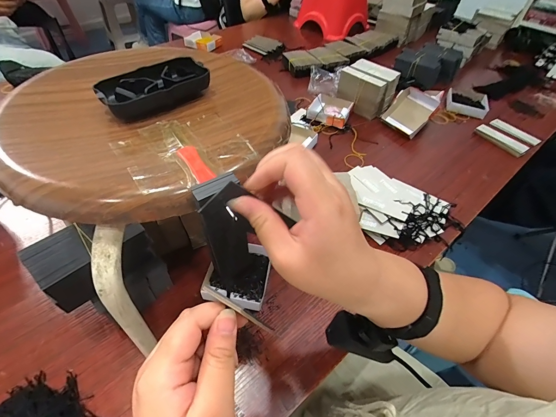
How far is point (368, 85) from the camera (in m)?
0.796
